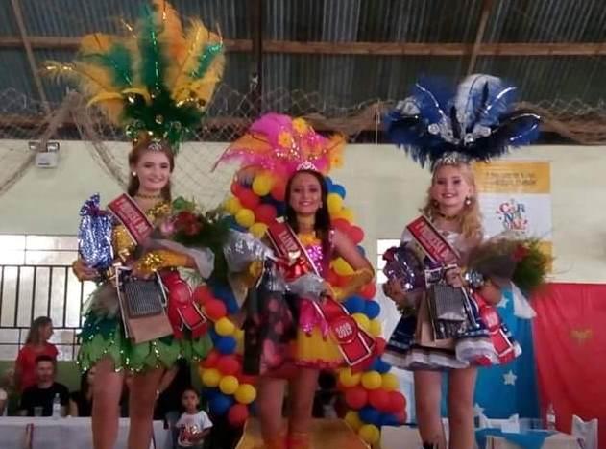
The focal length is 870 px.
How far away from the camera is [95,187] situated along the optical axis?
777cm

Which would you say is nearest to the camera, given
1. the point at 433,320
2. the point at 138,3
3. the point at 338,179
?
the point at 433,320

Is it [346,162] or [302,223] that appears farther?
[346,162]

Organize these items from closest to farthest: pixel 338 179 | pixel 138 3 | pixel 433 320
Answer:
pixel 433 320 → pixel 138 3 → pixel 338 179

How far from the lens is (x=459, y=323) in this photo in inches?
119

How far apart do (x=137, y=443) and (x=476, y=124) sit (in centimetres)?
169

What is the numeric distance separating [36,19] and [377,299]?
3.45 metres

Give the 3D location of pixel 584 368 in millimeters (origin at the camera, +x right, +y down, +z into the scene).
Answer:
(2005, 1027, 6184)

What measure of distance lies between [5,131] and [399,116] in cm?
459

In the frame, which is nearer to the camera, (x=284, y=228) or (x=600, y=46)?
(x=284, y=228)

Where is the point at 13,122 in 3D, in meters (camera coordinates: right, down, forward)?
(-2.26, -0.80, 6.80)

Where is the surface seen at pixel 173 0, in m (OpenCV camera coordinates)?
(-0.98, -1.69, 6.55)

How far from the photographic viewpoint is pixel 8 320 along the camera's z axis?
7785 mm

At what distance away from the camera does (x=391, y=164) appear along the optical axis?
7.89m

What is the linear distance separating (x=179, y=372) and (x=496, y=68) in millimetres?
3957

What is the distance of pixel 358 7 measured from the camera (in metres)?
6.73

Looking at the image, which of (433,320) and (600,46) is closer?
(433,320)

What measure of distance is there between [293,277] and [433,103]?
85 centimetres

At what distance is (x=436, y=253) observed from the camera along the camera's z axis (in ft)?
10.3

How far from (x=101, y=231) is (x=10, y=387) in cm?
342

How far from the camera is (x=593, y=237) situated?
25.8 feet

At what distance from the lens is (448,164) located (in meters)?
3.23

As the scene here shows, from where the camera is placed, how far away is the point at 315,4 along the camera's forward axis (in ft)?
22.0
